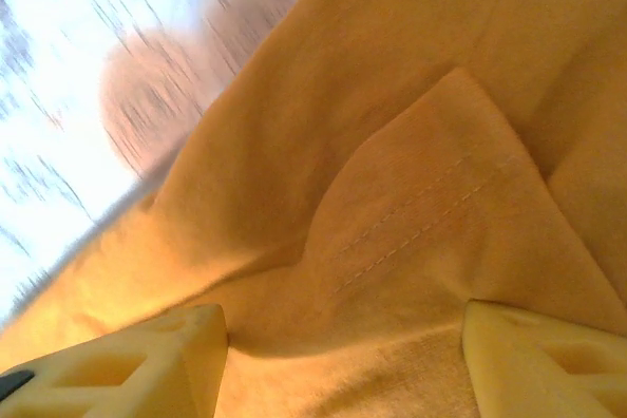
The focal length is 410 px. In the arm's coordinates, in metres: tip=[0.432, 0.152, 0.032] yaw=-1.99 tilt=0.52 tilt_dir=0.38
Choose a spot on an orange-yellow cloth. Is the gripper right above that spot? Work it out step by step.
Orange-yellow cloth: pixel (447, 133)
Where the gripper would land: (350, 316)
Gap right in the picture ≈ 0.021 m
Gap up in the picture ≈ 0.042 m
Picture right, in the arm's axes = (cos(yaw), sin(yaw)) = (cos(-1.99), sin(-1.99)) = (-0.407, -0.913)
Picture up, in the arm's axes = (-sin(yaw), cos(yaw)) = (0.913, -0.407)
Move = gap right × picture right + gap up × picture up = 0.021 × (-0.407, -0.913) + 0.042 × (0.913, -0.407) = (0.030, -0.036) m
Target = tip + move = (0.432, 0.152) + (0.030, -0.036) = (0.462, 0.116) m
Length of the move = √(0.030² + (-0.036)²) = 0.047 m
Lined up (within 0.02 m)? 0.047 ≥ 0.02, so no
